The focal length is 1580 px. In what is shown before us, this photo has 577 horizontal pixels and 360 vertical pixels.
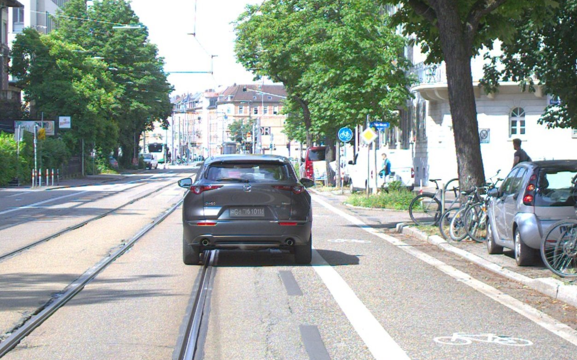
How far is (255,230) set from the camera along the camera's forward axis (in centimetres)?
2067

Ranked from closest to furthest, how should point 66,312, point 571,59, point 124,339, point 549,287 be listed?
point 124,339 → point 66,312 → point 549,287 → point 571,59

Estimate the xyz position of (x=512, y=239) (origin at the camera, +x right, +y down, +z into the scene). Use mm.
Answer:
(3417, 913, 24201)

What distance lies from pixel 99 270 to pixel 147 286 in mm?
2567

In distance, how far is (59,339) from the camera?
43.5 ft

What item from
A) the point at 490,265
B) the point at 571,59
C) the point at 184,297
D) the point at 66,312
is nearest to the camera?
the point at 66,312

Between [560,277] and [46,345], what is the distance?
31.7 feet

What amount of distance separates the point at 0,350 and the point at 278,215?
28.9ft

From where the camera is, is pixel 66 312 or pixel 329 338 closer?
pixel 329 338

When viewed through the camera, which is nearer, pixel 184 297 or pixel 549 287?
pixel 184 297

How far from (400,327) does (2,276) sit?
23.1 ft

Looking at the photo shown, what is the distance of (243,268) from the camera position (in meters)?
21.5

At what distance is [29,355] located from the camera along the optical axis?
12.2 m

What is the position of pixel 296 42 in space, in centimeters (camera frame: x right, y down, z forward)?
(37, -637, 7362)

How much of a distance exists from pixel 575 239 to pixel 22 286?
650 cm

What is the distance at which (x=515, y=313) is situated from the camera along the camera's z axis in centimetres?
1604

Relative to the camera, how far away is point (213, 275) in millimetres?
20595

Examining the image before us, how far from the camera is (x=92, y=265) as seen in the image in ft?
71.5

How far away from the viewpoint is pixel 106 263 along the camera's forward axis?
72.7 ft

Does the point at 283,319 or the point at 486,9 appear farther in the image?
the point at 486,9

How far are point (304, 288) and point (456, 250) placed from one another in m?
9.16

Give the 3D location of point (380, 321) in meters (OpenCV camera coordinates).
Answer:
(0.86, 1.32, 14.92)

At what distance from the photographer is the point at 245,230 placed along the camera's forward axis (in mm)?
20689
